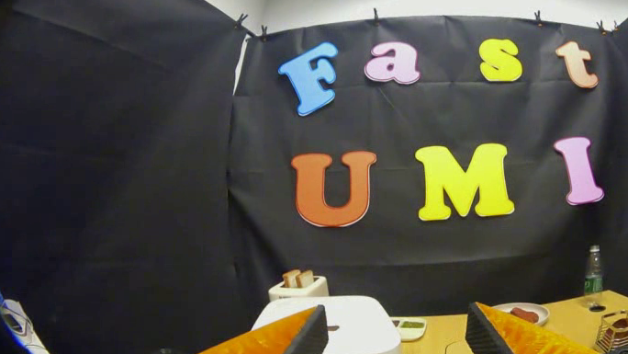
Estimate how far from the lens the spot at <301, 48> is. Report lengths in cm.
Approximately 115.1 centimetres.

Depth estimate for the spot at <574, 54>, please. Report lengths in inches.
28.6 inches or so.

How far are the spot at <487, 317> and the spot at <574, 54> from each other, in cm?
It comes to 128.7 centimetres.

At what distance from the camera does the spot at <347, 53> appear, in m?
Roughly 1.080 metres.

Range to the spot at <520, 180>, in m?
Roughly 0.794 metres from the viewpoint.

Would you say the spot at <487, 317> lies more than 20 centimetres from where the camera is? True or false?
false

